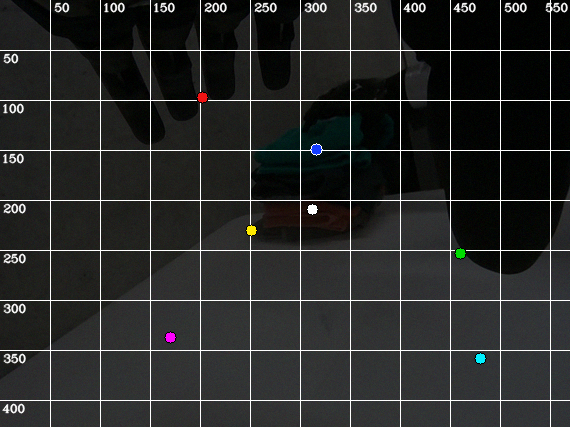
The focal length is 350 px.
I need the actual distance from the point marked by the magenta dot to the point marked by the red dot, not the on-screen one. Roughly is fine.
68 cm

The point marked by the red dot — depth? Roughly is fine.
96 cm

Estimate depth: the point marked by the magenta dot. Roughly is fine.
50 cm

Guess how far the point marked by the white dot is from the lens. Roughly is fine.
62 cm

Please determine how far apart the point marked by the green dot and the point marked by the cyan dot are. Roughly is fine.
19 cm

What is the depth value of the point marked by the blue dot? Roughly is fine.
60 cm

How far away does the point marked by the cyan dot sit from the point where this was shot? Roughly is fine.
30 cm

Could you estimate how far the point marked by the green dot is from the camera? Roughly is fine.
46 cm

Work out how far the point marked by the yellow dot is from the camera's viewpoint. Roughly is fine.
85 cm

